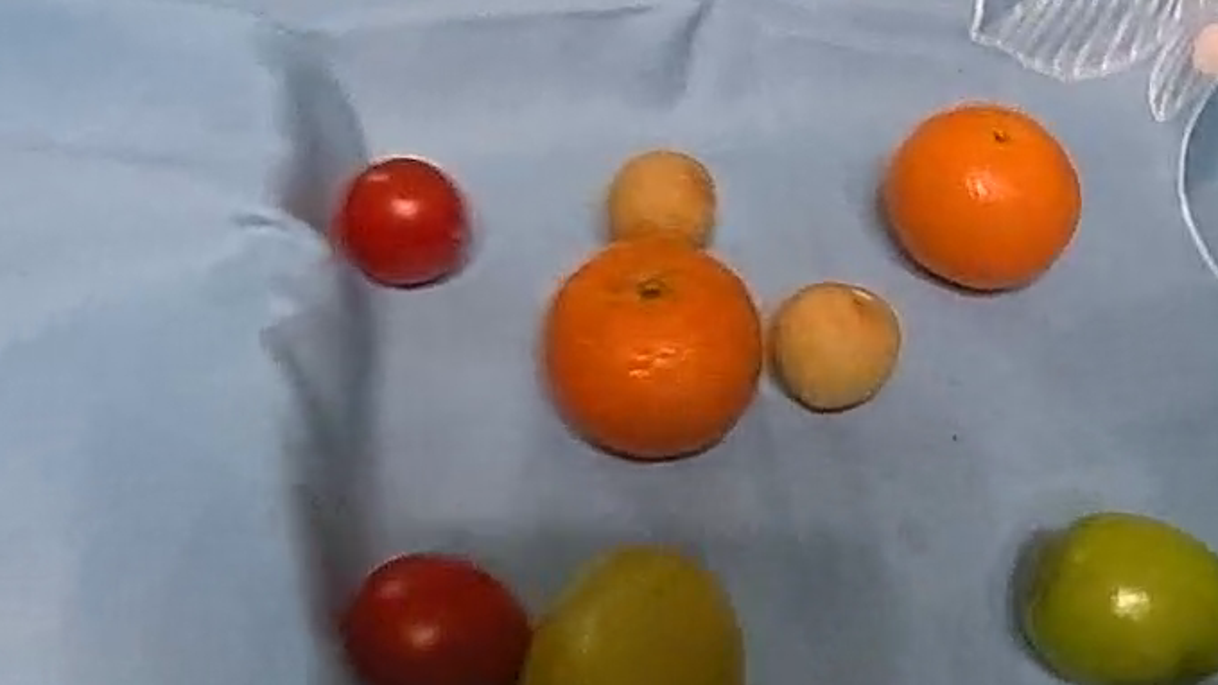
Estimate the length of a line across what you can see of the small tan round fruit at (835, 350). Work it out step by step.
Real span ≈ 2.4 cm
Endpoints: (835, 284), (835, 411)
Apparent span = 411 − 284 = 127 px
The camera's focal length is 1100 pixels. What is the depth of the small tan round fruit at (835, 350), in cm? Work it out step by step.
Depth = focal length × real span ÷ apparent span = 1100 × 2.4 ÷ 127 = 20.8 cm
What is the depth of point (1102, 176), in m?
0.271
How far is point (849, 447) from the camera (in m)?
0.209
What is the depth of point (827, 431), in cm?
21.0
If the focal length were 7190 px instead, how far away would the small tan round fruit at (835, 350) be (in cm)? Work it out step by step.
Depth = focal length × real span ÷ apparent span = 7190 × 2.4 ÷ 127 = 135.9 cm
